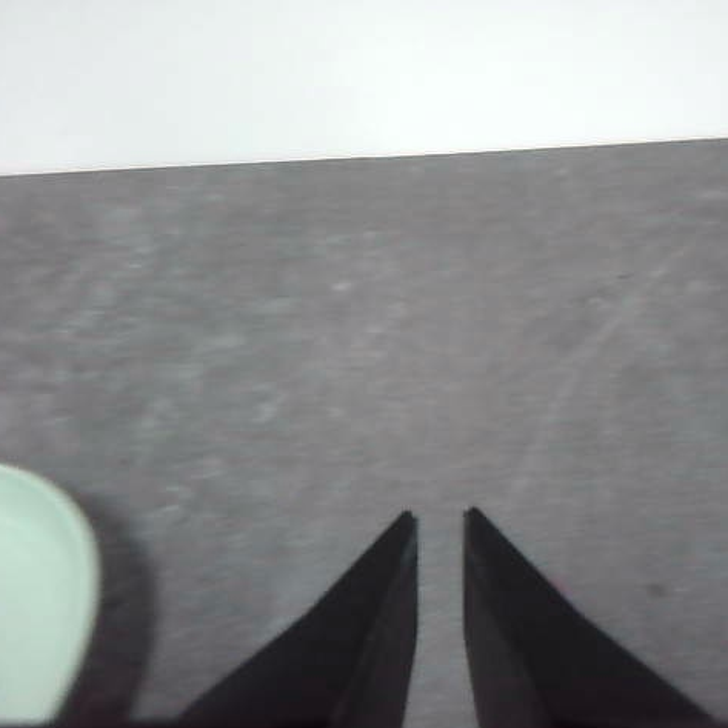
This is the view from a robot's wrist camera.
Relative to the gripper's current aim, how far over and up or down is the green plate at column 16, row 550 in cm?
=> 16.1 cm left and 8.9 cm down should do it.
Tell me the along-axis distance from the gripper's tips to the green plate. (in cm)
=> Close to 11.8 cm.
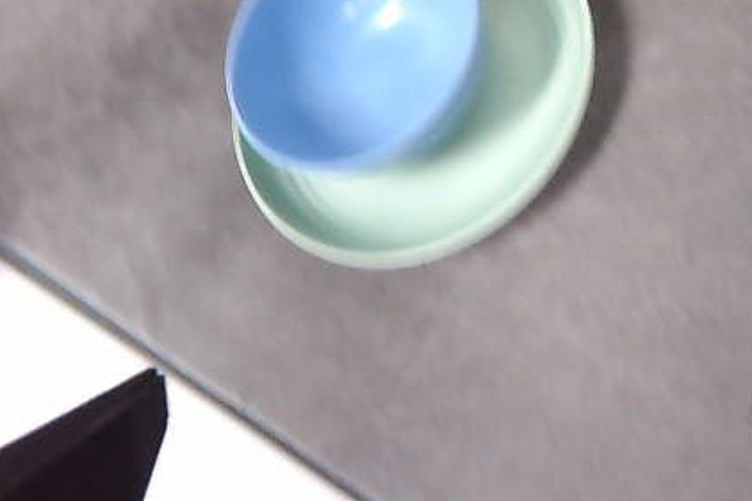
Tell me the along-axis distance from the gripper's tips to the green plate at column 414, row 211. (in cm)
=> Close to 26.9 cm.
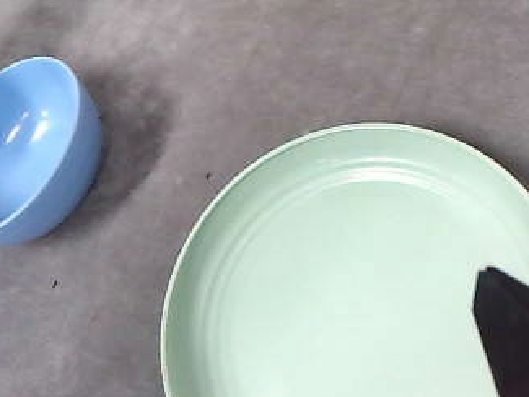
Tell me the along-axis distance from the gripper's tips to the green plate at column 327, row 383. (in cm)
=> Close to 17.8 cm.
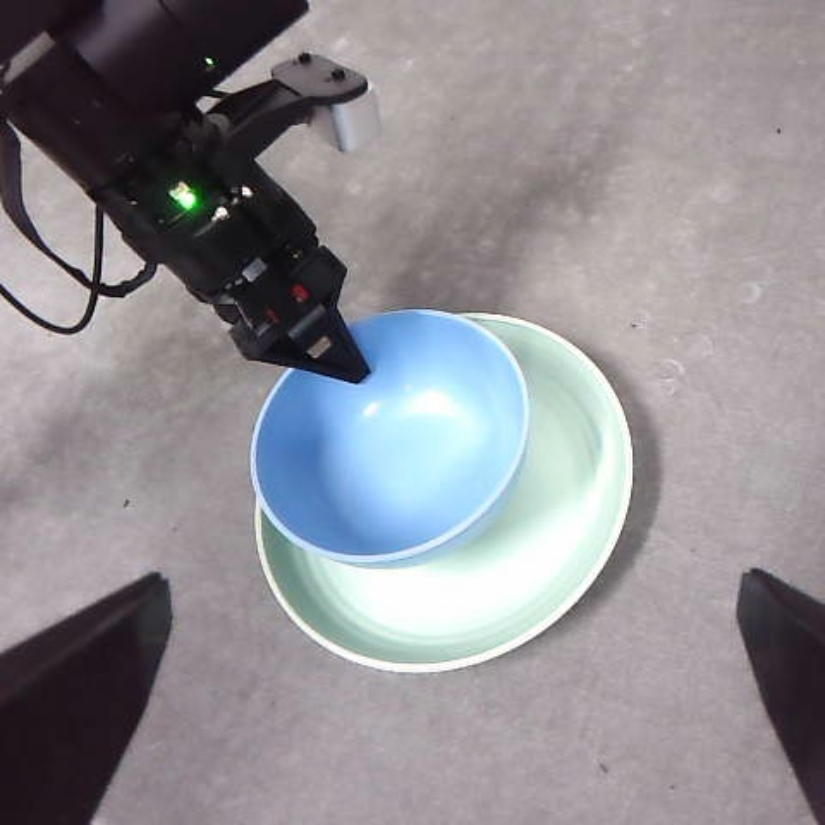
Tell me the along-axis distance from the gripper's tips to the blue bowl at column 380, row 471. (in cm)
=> Close to 27.3 cm.
